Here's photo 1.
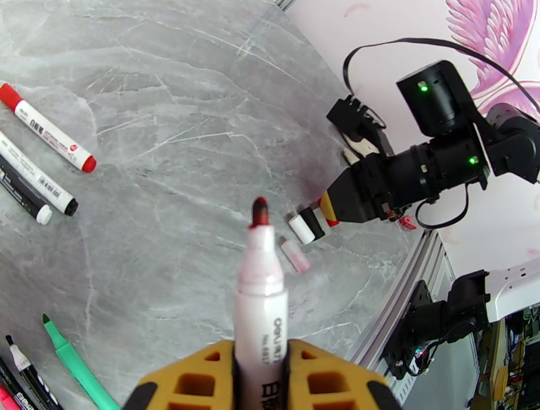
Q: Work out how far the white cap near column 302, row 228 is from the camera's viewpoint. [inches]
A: 12.1 in
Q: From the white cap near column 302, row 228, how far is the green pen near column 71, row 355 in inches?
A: 10.0 in
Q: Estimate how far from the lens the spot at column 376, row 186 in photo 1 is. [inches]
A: 10.4 in
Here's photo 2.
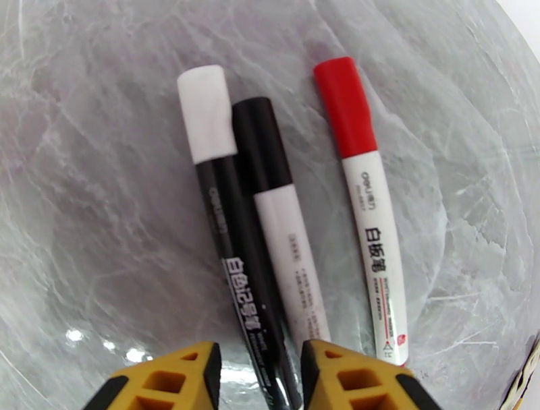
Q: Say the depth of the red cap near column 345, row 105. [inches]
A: 3.8 in
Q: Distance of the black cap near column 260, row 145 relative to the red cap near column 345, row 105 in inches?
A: 1.5 in
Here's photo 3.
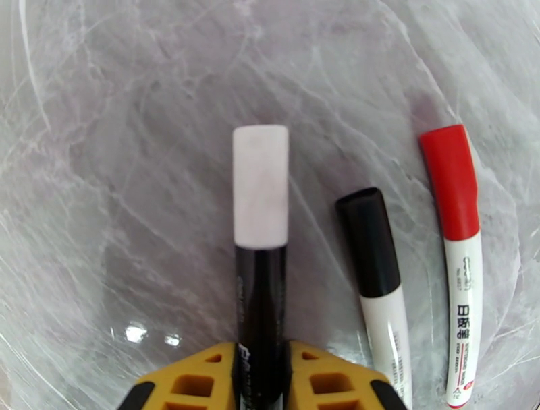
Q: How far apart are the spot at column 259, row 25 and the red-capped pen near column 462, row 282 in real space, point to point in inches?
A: 4.6 in
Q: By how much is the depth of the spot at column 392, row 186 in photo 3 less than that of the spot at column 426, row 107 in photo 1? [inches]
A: 5.0 in
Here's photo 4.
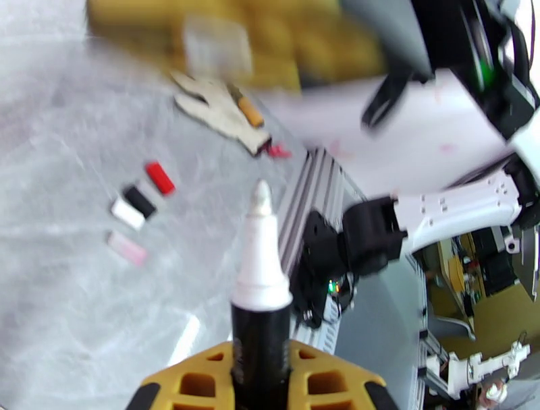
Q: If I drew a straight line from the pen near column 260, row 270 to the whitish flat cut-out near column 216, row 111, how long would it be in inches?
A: 15.1 in
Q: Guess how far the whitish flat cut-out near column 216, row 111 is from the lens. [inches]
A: 15.8 in
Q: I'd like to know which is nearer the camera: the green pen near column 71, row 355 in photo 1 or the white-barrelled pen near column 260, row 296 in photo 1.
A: The white-barrelled pen
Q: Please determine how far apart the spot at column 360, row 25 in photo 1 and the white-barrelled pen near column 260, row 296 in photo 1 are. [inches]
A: 27.9 in
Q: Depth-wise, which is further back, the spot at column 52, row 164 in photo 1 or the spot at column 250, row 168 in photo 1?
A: The spot at column 250, row 168 in photo 1
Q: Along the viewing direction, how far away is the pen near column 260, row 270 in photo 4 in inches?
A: 2.3 in
